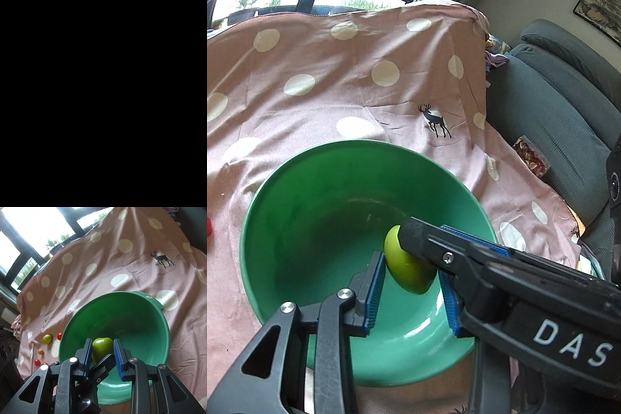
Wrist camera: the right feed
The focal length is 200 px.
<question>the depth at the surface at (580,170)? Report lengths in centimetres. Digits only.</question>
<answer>43.0</answer>
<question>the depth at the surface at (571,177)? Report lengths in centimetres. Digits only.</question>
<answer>44.2</answer>
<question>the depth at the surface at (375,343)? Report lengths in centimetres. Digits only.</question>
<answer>13.7</answer>
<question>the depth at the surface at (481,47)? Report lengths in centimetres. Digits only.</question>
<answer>40.6</answer>
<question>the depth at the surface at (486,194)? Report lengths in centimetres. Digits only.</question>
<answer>36.2</answer>
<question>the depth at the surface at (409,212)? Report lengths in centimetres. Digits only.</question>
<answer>23.1</answer>
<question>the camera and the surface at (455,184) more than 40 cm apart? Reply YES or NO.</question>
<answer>NO</answer>
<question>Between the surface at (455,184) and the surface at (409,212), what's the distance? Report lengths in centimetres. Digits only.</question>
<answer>6.6</answer>
